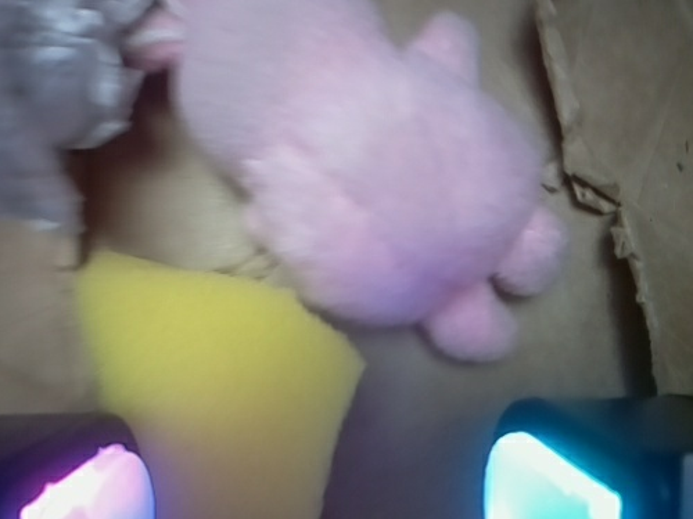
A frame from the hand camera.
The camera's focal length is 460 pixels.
> What is the depth separation between the pink plush at (x=355, y=168) and the spot at (x=218, y=403), the farther of the two? Answer in mm.
20 millimetres.
> Of the wad at (x=10, y=69) and the spot at (x=517, y=104), is the latter farther from the camera?
Yes.
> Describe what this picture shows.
A pink plush toy lies on brown cardboard beside a yellow sponge-like piece and some crinkled silvery material, with two glowing gripper tips at the bottom edge.
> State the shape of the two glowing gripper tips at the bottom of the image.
rounded, with a slanted flat edge
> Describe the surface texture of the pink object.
soft and fuzzy
